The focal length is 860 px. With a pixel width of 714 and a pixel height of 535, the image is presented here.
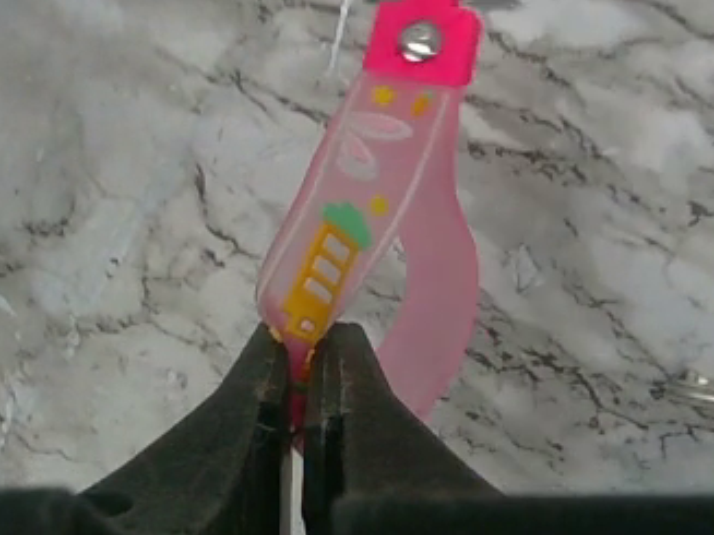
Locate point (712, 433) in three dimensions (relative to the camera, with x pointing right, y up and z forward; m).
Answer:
(0.084, -0.039, 0.204)

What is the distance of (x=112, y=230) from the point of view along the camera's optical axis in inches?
9.61

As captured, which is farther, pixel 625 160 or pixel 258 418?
pixel 625 160

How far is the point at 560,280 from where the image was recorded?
0.693ft

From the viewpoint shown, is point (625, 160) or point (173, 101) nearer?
point (625, 160)

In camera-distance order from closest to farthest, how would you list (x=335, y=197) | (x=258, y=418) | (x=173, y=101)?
(x=258, y=418) < (x=335, y=197) < (x=173, y=101)

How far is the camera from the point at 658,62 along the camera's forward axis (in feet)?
0.664

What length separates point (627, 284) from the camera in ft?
0.680

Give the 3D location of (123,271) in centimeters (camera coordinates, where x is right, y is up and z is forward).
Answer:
(-6.6, -0.1, 24.4)

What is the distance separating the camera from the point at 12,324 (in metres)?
0.255

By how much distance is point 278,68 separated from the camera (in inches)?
8.99

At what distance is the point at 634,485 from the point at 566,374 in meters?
0.031

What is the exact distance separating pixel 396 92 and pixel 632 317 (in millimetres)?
95

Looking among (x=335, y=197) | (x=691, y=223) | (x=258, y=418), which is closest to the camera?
(x=258, y=418)

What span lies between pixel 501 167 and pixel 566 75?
27mm

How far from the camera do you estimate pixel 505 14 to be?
0.694 feet

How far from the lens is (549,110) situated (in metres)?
0.210

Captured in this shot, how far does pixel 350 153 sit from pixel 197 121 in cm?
10.6

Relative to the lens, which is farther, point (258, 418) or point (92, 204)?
point (92, 204)

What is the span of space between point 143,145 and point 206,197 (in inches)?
0.97

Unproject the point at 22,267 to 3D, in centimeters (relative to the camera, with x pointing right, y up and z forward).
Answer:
(-9.9, 0.0, 25.3)

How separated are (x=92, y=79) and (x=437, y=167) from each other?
13.4cm

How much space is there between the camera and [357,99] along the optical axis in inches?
5.71
